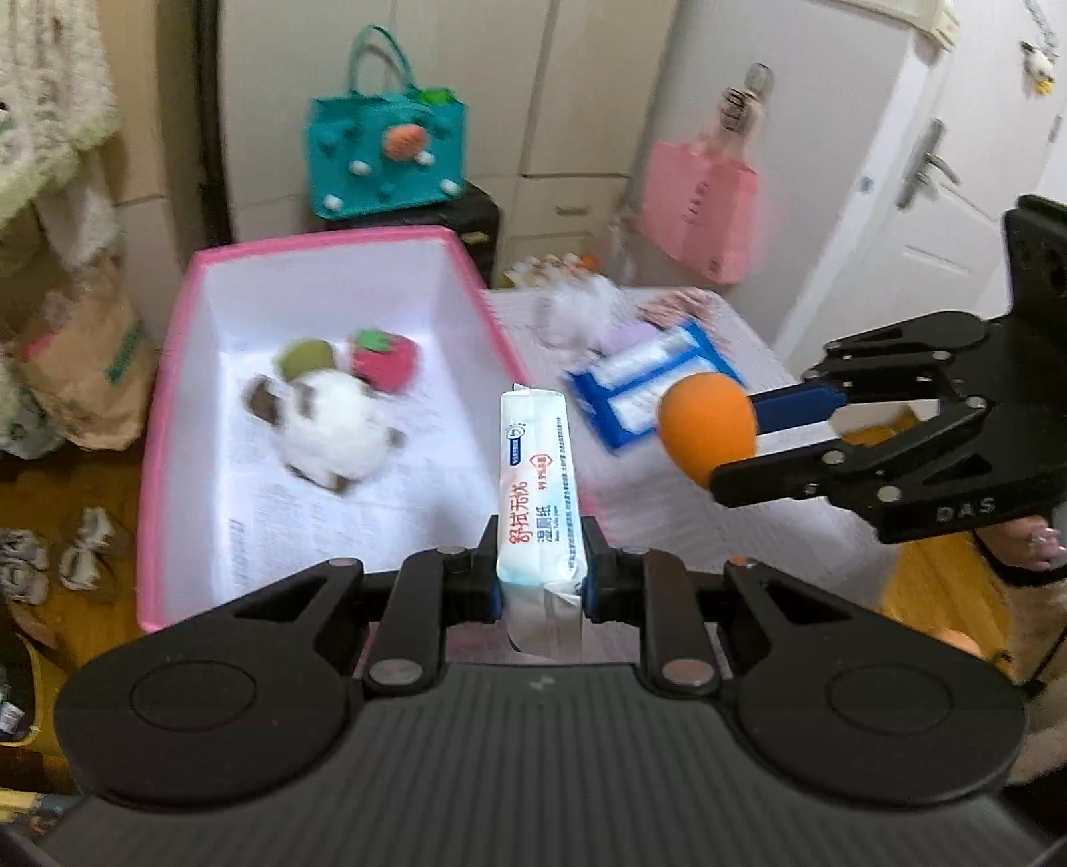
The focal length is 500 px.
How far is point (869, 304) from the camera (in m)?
0.966
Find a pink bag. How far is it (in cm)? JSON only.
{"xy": [701, 188], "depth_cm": 98.5}
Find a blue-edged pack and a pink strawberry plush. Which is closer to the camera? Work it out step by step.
Blue-edged pack: at (620, 389), depth ≈ 40.6 cm
Pink strawberry plush: at (383, 359), depth ≈ 35.5 cm
Depths: 35.5 < 40.6
Answer: pink strawberry plush
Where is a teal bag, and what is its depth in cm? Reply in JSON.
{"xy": [383, 151], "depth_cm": 75.6}
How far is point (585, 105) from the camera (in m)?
1.056
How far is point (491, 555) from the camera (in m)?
0.117
